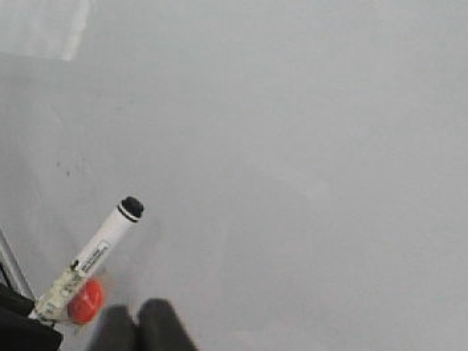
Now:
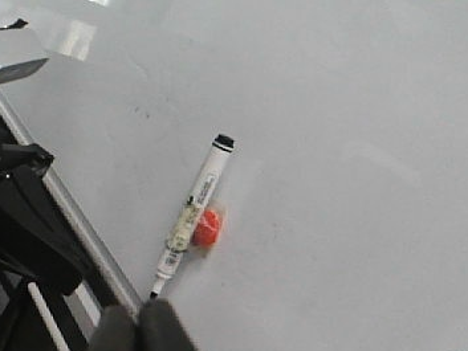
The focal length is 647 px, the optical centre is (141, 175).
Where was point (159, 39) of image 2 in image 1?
[71, 83]
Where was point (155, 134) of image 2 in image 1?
[74, 193]
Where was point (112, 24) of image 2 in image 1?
[30, 60]
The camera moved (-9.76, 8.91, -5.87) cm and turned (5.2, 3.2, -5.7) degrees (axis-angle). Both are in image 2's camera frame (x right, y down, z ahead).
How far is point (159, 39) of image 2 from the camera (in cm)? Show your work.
In image 1: (71, 83)
Lens distortion: small
Corrected for the turn = (71, 83) rotated by (-5.2, -3.2, 5.7) degrees = (42, 134)
Shift in x = 42 - 159 = -117 px
Pixels from centre = 42 - 141 = -99 px
Depth = (focal length · move right - pixels from centre · move ahead) / shift = (647 · (-9.76) - (-99) · (-5.87)) / (-117) = (-6314.72 - 581.13) / (-117) = -6895.85 / (-117) = 58.9 cm
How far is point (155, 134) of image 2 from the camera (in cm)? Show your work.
In image 1: (74, 193)
Lens distortion: small
Corrected for the turn = (74, 193) rotated by (-5.2, -3.2, 5.7) degrees = (32, 244)
Shift in x = 32 - 155 = -123 px
Pixels from centre = 32 - 141 = -109 px
Depth = (focal length · move right - pixels from centre · move ahead) / shift = (647 · (-9.76) - (-109) · (-5.87)) / (-123) = (-6314.72 - 639.83) / (-123) = -6954.55 / (-123) = 56.5 cm
